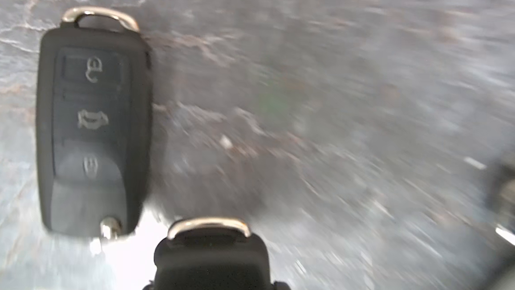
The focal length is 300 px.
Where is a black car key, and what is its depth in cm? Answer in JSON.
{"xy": [93, 101], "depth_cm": 9.0}
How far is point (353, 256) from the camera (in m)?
0.123
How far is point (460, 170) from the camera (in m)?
0.116
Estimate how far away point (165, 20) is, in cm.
10.0
